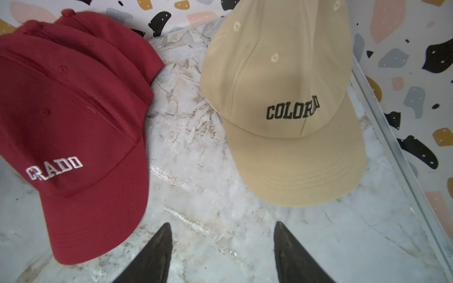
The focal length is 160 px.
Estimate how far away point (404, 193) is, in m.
0.188
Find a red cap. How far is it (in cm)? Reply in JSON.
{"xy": [73, 113], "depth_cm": 17.8}
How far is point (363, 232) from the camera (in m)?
0.183
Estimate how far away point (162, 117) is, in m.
0.251
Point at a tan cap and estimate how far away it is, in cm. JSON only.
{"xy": [277, 65], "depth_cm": 17.0}
